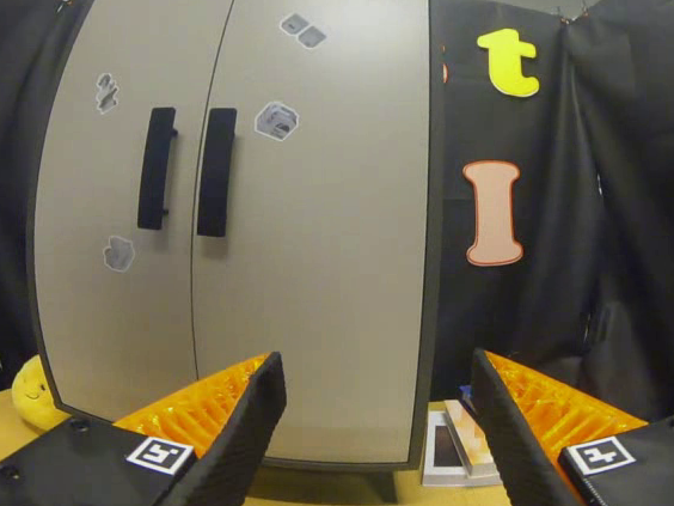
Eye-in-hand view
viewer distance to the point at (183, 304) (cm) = 40.9
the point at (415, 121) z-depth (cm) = 37.4
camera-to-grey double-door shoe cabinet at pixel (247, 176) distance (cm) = 38.8
